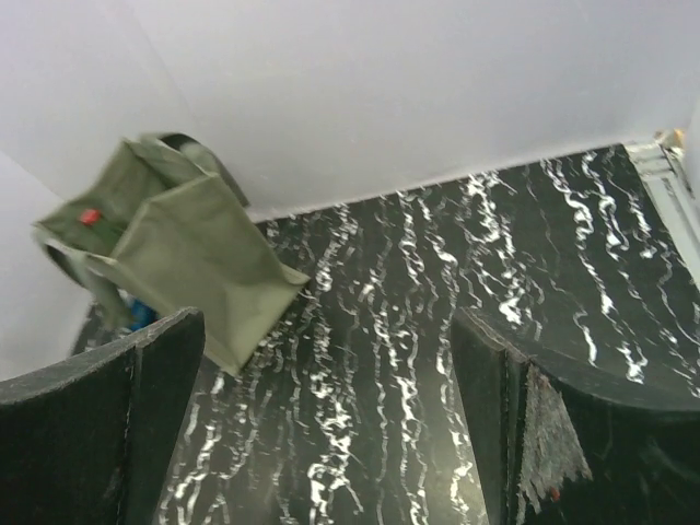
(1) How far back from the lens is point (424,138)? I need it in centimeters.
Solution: Approx. 75.1cm.
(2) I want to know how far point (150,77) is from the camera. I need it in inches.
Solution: Approx. 27.1in.
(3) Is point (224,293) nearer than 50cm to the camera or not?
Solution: No.
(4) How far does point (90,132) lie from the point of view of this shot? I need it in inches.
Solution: Approx. 30.8in.
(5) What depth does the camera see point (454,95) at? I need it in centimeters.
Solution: Approx. 68.6cm.
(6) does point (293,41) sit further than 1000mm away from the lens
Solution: No.
